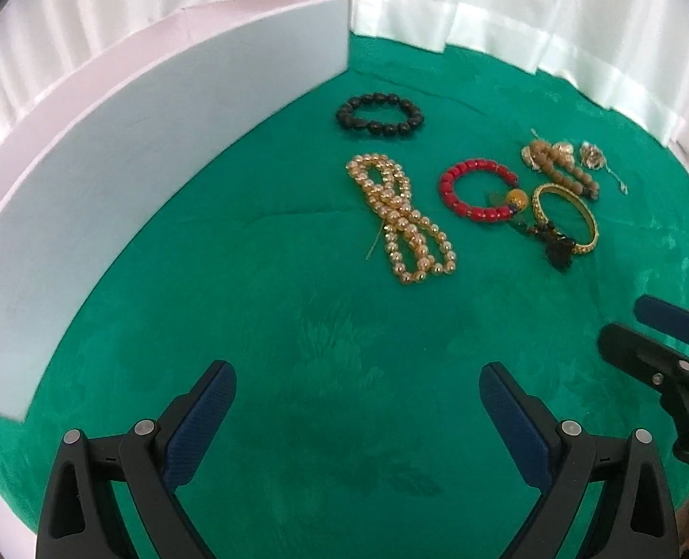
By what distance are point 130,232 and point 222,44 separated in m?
0.148

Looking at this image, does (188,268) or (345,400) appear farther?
(188,268)

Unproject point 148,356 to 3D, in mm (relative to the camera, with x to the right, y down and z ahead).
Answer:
(-115, 45, 142)

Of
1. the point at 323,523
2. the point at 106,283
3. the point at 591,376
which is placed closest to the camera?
the point at 323,523

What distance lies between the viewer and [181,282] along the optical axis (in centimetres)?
16.4

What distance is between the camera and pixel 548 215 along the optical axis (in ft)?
0.620

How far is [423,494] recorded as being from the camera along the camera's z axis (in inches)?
4.43

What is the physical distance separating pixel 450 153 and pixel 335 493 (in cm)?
24.4

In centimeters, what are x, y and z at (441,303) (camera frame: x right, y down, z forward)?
(5.3, 1.3, 15.7)

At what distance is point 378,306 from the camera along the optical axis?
157 millimetres

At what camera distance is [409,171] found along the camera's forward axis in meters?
0.204

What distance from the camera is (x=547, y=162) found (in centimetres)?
20.4

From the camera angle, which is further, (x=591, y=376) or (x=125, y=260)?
(x=125, y=260)

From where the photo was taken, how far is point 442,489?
0.113 meters

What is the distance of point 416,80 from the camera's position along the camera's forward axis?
27.7 cm

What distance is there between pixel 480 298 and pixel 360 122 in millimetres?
164

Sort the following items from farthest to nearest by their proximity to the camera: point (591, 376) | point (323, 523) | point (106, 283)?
point (106, 283), point (591, 376), point (323, 523)

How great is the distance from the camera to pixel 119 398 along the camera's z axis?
5.10 inches

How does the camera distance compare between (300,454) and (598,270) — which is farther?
(598,270)

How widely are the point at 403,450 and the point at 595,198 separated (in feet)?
0.878

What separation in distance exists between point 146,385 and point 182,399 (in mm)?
86

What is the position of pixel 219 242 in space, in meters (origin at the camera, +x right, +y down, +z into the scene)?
(-0.080, -0.024, 0.176)

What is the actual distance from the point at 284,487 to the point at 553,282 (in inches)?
7.91
